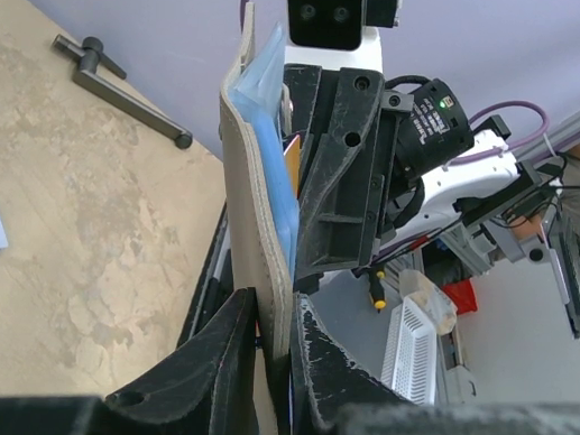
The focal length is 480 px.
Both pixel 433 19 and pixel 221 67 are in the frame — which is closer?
pixel 433 19

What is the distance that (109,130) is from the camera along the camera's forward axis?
2.238 ft

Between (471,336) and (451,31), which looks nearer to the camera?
(451,31)

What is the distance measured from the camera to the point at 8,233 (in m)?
0.495

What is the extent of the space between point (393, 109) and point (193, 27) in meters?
0.548

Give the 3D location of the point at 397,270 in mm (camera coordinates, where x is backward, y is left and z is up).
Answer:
(-1116, -250, -124)

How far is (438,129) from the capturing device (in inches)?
12.63

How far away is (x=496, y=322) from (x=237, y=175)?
3.078m

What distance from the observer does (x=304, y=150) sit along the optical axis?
22.4 cm

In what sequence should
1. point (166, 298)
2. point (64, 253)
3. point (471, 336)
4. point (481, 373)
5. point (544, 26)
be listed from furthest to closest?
point (471, 336) → point (481, 373) → point (544, 26) → point (166, 298) → point (64, 253)

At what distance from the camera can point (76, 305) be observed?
1.670ft

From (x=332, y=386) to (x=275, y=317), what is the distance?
4.2 centimetres

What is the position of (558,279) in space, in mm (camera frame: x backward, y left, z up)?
(-678, -384, -89)

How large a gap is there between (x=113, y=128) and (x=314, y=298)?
412 millimetres

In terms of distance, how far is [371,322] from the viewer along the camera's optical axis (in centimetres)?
90.6

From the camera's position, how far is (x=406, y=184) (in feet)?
1.150

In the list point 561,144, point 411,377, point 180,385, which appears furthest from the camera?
point 411,377

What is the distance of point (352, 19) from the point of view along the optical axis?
0.852 ft

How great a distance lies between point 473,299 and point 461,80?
2.597 metres

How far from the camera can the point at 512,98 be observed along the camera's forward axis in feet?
2.420

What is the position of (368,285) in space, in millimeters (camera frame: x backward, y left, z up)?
(-973, -159, -137)

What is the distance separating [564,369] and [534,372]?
0.511ft

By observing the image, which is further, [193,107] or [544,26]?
[193,107]
